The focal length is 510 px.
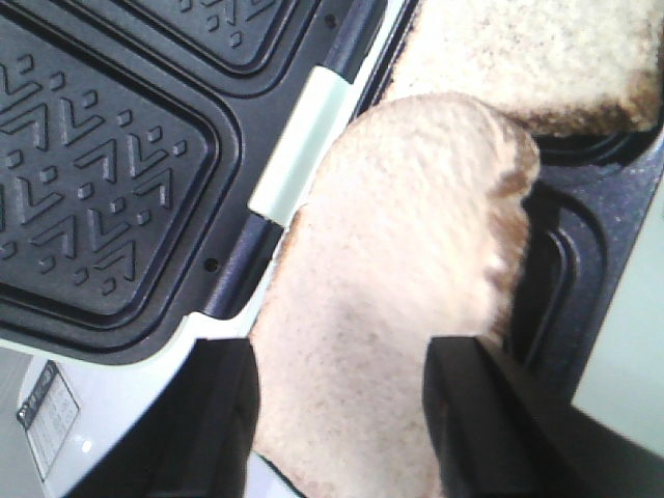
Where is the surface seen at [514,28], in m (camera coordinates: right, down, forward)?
(0.066, -0.074, 0.183)

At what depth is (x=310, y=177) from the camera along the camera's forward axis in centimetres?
24.5

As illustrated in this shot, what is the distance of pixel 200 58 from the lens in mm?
223

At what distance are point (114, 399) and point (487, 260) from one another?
1.222ft

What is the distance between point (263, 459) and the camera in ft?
0.604

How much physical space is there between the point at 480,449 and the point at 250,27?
8.19 inches

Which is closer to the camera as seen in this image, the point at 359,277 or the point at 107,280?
the point at 359,277

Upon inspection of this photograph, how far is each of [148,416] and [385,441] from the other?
0.079 metres

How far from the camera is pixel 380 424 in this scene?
5.91 inches

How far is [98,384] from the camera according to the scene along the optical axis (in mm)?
450

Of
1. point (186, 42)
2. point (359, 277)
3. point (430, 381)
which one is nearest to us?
point (430, 381)

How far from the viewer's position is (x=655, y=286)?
0.423 ft

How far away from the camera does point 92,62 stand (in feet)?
0.666

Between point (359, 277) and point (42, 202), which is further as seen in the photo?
point (42, 202)

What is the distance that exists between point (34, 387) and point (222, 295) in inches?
17.16

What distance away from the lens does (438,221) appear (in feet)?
0.526

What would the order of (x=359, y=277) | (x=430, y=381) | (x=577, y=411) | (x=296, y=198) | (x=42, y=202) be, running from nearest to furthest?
(x=577, y=411) → (x=430, y=381) → (x=359, y=277) → (x=42, y=202) → (x=296, y=198)

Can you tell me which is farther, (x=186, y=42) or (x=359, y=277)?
(x=186, y=42)

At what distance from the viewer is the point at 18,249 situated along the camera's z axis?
0.196 meters

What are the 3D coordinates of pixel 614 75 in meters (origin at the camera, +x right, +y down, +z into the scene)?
(0.081, -0.046, 0.146)

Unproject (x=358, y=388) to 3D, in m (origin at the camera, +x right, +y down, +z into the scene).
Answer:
(0.009, 0.047, 0.160)

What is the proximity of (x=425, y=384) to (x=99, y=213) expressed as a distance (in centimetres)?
15.4
